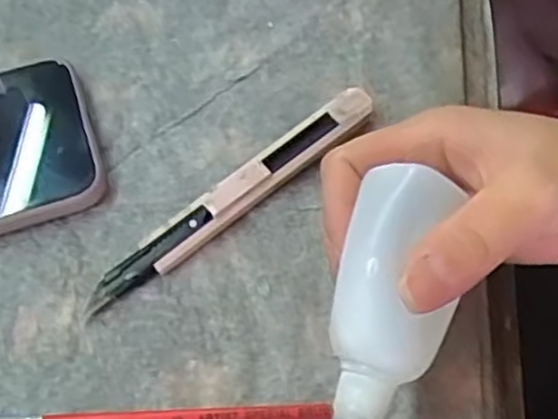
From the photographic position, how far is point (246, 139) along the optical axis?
31.3 cm

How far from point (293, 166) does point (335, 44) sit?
0.073m

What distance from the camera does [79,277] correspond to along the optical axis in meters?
0.284

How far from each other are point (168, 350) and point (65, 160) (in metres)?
0.091

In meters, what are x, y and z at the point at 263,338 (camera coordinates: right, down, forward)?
(-0.006, 0.048, 0.268)

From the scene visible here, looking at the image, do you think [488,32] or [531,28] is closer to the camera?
[488,32]

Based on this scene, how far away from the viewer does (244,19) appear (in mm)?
343

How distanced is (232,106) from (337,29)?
64mm

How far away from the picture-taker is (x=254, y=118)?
0.316 metres

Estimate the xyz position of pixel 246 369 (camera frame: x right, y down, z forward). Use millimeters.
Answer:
(-12, 58, 264)

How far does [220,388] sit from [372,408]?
2.91 inches

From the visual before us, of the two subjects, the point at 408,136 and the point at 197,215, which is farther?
the point at 197,215

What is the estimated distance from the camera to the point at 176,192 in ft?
0.992

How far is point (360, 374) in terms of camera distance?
0.208 metres

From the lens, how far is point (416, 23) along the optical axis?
337 mm

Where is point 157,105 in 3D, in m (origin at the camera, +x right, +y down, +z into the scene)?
(-0.054, -0.046, 0.321)

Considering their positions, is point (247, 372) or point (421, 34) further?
point (421, 34)

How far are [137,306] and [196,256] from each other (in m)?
0.030

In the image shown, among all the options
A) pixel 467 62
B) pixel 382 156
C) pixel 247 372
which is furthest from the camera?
pixel 467 62

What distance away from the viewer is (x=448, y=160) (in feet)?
0.741

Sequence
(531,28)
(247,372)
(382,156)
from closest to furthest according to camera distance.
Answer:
(382,156)
(247,372)
(531,28)

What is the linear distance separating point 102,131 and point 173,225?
0.060 meters

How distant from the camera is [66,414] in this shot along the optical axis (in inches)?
10.06
